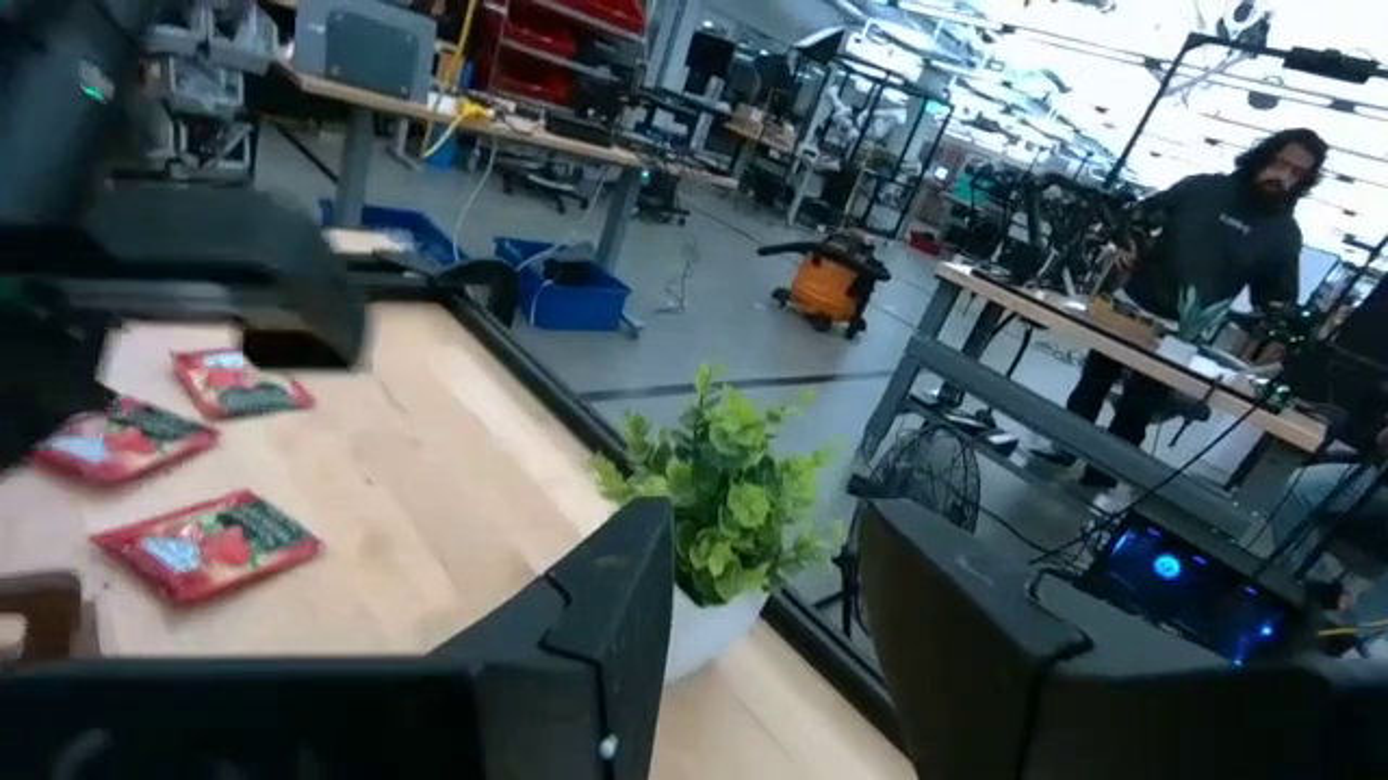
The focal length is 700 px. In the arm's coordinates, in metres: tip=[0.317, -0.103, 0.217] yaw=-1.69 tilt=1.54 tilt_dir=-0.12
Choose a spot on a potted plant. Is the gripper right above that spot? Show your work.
Potted plant: pixel (716, 499)
Where the gripper would land: below the picture
Gap right in the picture ≈ 0.027 m
Gap up in the picture ≈ 0.175 m
Picture right, in the arm's axes = (cos(yaw), sin(yaw)) = (cos(-1.69), sin(-1.69)) = (-0.119, -0.993)
Picture up, in the arm's axes = (-sin(yaw), cos(yaw)) = (0.993, -0.119)
Move = gap right * picture right + gap up * picture up = 0.027 * (-0.119, -0.993) + 0.175 * (0.993, -0.119) = (0.171, -0.048) m
Goal = tip + move = (0.317, -0.103) + (0.171, -0.048) = (0.488, -0.151) m
Distance to move = sqrt(0.171^2 + (-0.048)^2) = 0.178 m
Lined up (within 0.02 m)? 0.178 >= 0.02, so no
